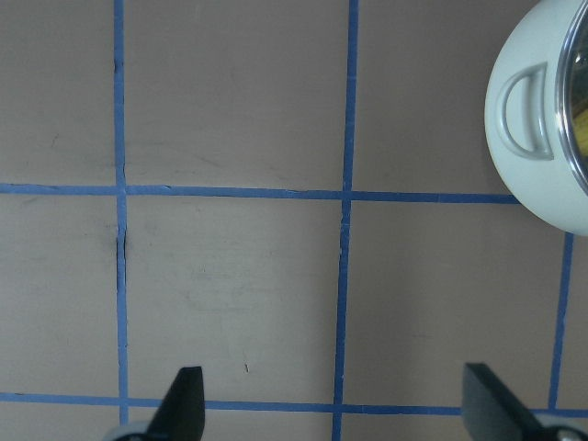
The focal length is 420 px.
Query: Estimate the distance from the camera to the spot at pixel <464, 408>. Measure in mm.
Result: 145 millimetres
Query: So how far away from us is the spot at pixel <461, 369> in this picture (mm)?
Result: 464 millimetres
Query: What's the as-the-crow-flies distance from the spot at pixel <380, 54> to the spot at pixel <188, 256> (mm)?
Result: 287 millimetres
